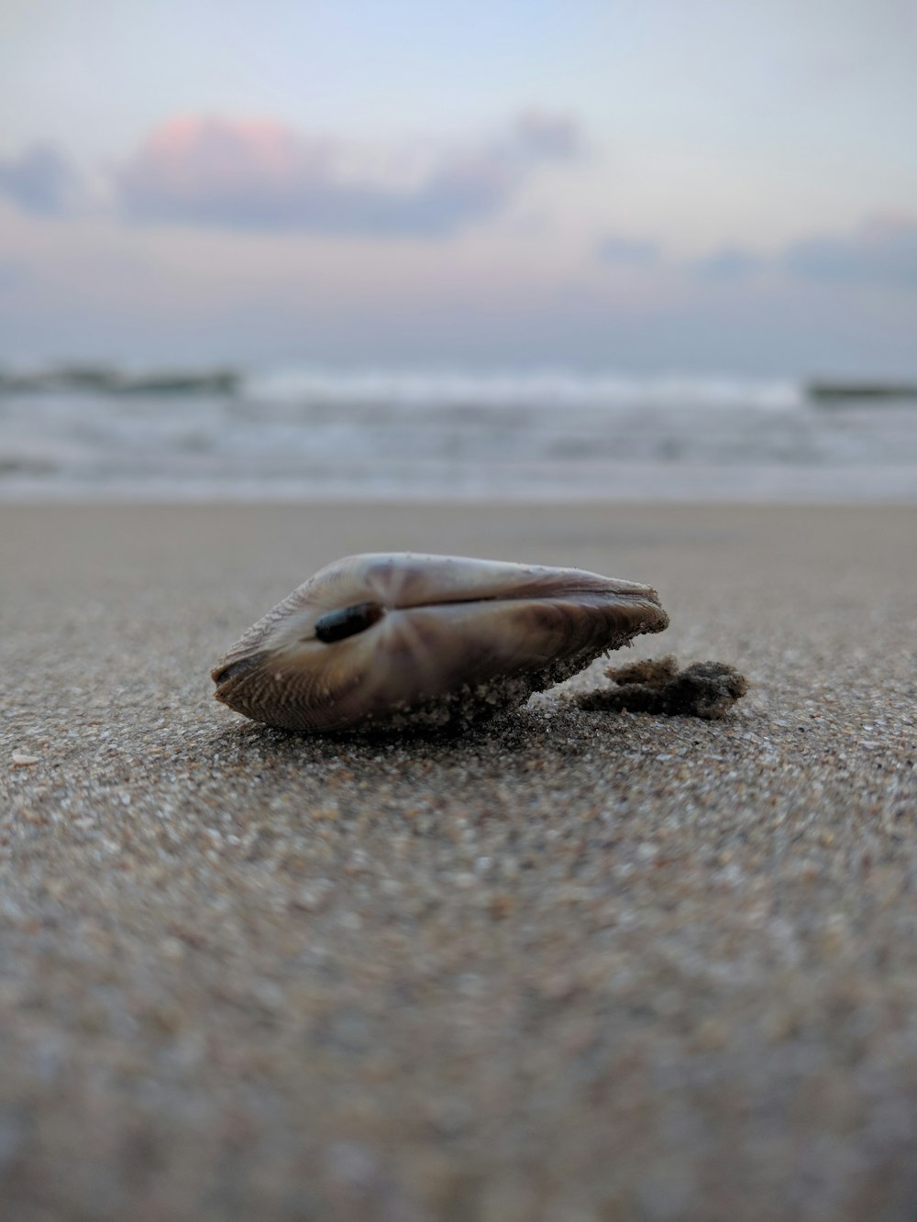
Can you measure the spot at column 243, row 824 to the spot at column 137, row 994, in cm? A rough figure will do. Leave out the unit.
2
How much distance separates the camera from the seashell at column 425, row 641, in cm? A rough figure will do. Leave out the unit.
9
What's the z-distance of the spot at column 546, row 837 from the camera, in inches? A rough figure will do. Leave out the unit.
3
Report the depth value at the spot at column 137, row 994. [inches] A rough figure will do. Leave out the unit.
3
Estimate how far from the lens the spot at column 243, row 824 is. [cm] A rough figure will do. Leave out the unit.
9
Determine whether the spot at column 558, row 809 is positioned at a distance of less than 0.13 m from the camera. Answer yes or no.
Yes
